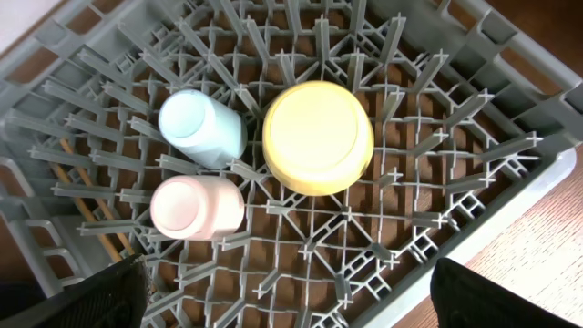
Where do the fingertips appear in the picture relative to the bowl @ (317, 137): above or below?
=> Below.
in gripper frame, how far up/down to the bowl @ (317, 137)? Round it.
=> Down by 2 centimeters.
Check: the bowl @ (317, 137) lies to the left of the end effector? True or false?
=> False.
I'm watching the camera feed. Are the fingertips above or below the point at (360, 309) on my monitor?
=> Above.
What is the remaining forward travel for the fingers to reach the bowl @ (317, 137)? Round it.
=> 19 centimeters.
